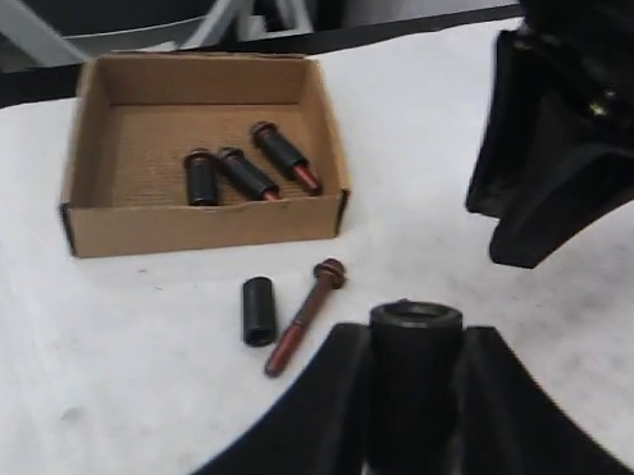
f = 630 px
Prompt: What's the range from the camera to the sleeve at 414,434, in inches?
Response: The sleeve at 414,434 sits about 4.2 inches away.

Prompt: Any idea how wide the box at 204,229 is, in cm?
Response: 16.0 centimetres or so.

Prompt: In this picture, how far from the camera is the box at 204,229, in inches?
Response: 14.1 inches or so.

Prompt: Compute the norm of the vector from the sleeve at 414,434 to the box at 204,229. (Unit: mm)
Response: They're about 277 millimetres apart.

